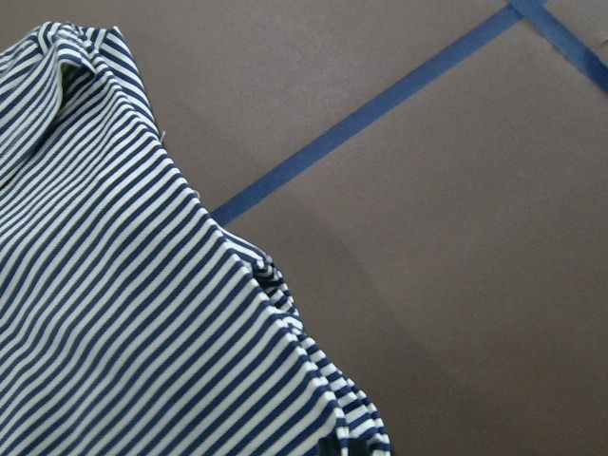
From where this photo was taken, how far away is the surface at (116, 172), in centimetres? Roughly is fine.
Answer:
20 cm
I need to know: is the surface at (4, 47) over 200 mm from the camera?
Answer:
yes
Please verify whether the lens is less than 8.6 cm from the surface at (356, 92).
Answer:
no
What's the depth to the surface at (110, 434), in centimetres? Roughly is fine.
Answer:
17 cm
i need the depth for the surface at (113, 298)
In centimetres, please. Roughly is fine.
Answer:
18 cm
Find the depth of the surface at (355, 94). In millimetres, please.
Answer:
214 mm
